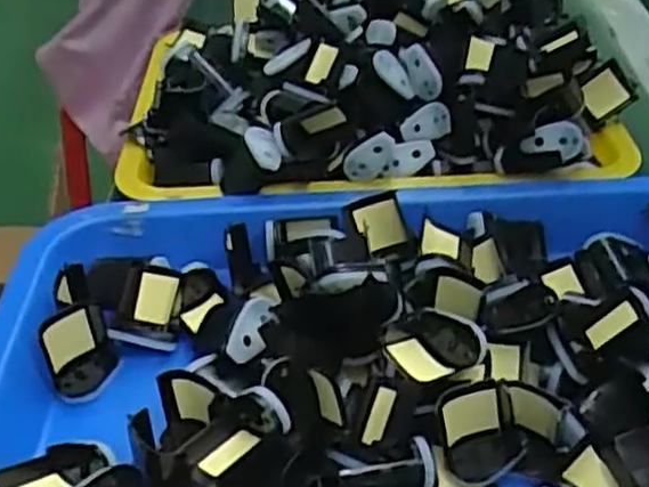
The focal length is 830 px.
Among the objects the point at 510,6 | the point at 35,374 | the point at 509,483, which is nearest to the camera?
the point at 509,483

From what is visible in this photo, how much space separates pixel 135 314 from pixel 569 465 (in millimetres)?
236

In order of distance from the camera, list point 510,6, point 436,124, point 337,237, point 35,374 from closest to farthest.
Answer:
point 35,374
point 337,237
point 436,124
point 510,6

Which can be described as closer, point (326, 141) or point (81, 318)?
point (81, 318)

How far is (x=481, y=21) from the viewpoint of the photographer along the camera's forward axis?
56.6 centimetres

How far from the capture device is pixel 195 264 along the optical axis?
1.502 feet

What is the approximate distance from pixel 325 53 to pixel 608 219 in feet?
0.649

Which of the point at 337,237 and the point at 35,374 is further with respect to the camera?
the point at 337,237

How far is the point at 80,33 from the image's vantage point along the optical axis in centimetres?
112.6

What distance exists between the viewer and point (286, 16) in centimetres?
55.9

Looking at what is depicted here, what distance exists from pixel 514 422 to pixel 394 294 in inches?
3.49

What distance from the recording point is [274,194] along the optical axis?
49.0cm

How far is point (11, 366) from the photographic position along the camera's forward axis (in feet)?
1.267

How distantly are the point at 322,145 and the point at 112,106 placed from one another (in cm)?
73.2

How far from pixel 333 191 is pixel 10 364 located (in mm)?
205

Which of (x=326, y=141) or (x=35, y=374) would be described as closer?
(x=35, y=374)

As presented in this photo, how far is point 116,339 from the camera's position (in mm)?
431

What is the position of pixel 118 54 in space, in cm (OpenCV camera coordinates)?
(-27.2, -24.9, 109.9)

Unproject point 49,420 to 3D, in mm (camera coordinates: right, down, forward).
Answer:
(-131, 84, 398)

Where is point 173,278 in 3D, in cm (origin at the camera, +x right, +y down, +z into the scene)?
(-8.0, 1.9, 44.4)

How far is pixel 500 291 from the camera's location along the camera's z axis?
0.425m

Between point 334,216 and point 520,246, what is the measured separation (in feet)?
0.342

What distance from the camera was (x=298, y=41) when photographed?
549 mm
